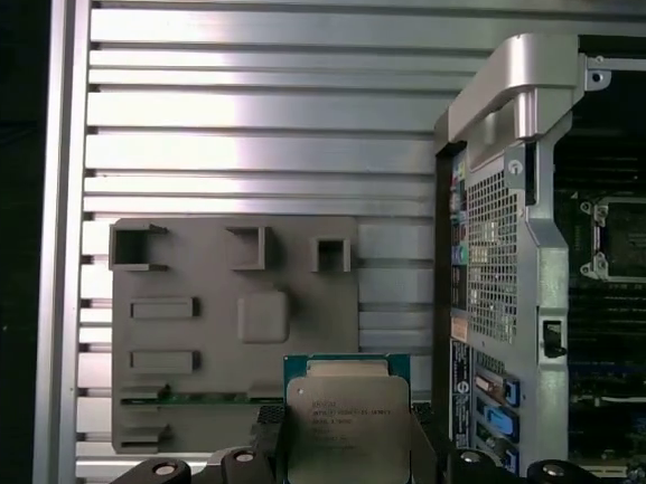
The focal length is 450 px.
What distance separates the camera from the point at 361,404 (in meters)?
0.151

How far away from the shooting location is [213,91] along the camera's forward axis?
0.414 metres

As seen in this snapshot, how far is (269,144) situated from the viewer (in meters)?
0.412

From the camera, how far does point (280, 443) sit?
0.434 ft

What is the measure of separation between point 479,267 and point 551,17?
275 millimetres

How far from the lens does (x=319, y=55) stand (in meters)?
0.418

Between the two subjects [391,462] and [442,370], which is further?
[442,370]

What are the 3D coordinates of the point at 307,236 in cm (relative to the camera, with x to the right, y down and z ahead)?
(-1.4, -0.5, 40.2)

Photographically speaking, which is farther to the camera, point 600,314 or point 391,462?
point 600,314

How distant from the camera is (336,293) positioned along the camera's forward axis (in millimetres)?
399

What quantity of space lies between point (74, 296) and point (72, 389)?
8.4cm

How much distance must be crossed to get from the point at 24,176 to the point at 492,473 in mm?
1475

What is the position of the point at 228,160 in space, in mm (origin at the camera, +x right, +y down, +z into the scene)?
(-87, -75, 410)

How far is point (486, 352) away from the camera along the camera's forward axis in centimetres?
30.5

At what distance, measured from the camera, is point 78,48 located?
0.413 meters

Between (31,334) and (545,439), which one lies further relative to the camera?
(31,334)

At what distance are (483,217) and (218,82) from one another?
0.267 metres

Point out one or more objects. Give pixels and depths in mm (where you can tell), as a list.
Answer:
- cpu (346, 429): 151 mm
- grey fixture block (234, 344)
